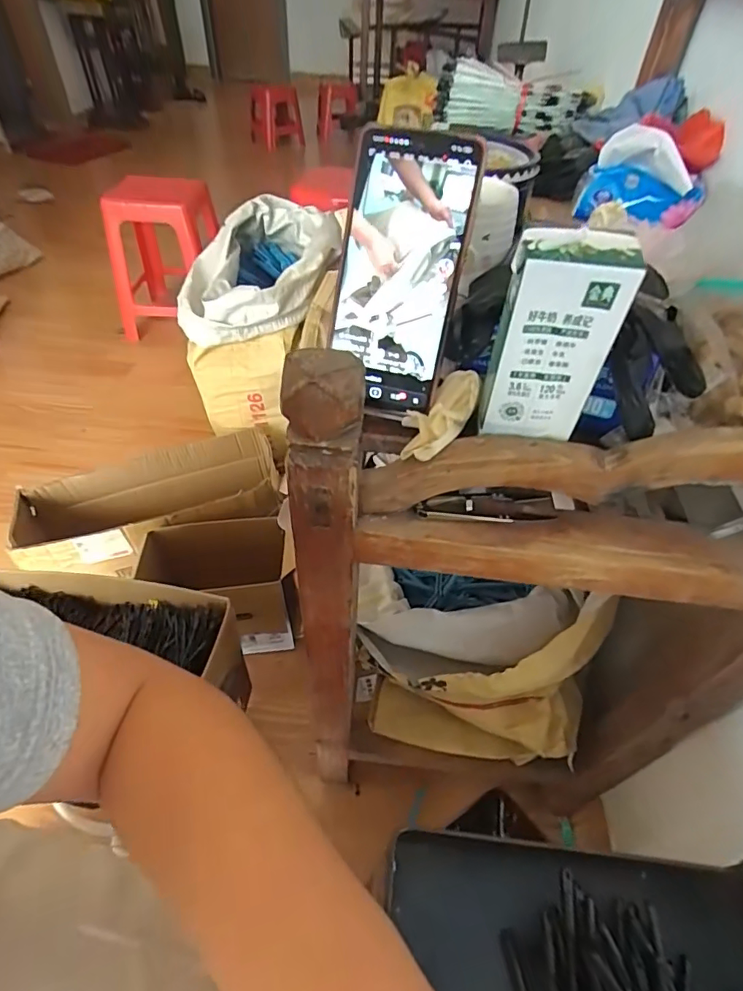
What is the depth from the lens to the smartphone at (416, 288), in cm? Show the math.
Edge pixels: (428, 130), (380, 415)
Actual size across the view ≈ 18.4 cm
Size in pixels = √((428 - 380)² + (415 - 130)²) = 289 px
Focal length ≈ 500 px
Distance from the camera = focal length × actual size / size in pixels = 500 × 18.4 / 289 = 31.8 cm
